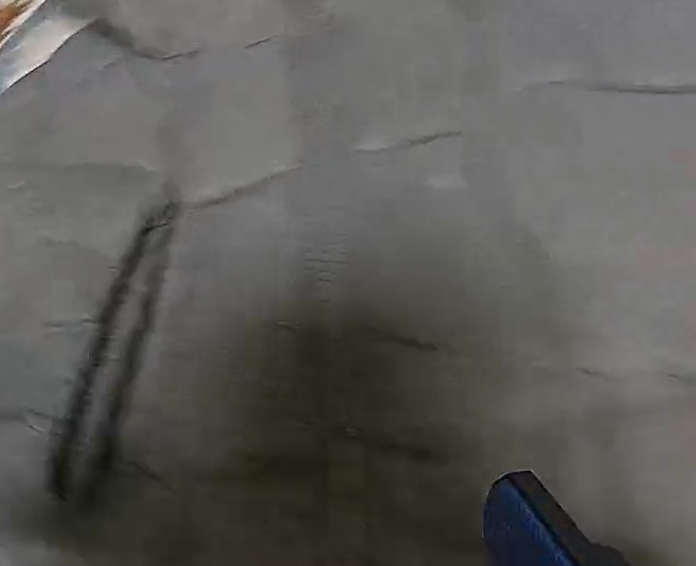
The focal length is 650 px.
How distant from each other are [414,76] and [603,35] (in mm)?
69

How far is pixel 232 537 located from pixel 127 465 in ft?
0.145

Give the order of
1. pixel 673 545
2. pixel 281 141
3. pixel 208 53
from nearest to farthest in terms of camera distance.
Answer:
pixel 673 545, pixel 281 141, pixel 208 53

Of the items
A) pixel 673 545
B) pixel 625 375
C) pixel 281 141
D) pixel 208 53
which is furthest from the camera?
pixel 208 53

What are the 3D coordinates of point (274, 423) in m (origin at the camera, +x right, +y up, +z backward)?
(-0.021, -0.041, -0.186)

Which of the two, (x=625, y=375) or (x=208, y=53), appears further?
(x=208, y=53)

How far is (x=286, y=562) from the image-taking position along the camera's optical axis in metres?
0.166

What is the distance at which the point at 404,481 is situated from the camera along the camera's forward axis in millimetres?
168

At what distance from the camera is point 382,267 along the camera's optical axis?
0.197 m

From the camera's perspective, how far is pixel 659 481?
14.5 cm

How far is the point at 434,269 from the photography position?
19.2cm

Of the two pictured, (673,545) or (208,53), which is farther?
(208,53)

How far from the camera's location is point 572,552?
3.48 inches

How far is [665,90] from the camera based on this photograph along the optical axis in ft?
0.618

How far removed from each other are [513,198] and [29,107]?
0.803ft

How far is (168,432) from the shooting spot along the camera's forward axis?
19.4 centimetres

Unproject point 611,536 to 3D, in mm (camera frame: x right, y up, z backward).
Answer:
(67, -60, -143)

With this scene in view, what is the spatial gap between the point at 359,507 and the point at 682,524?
86 mm

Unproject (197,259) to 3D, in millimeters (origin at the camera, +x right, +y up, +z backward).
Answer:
(-51, 8, -218)

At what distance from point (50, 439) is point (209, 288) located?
0.076 meters

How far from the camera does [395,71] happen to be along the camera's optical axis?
224 mm
